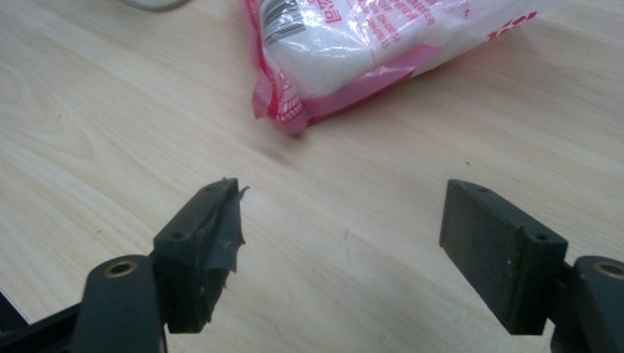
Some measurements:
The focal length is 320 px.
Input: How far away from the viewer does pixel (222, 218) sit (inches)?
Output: 3.2
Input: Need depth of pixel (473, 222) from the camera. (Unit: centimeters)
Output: 8.2
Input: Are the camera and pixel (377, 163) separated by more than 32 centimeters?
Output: no
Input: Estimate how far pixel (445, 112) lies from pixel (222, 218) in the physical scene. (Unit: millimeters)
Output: 140
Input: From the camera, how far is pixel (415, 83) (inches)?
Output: 7.3
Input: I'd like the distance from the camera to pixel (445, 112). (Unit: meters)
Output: 0.174
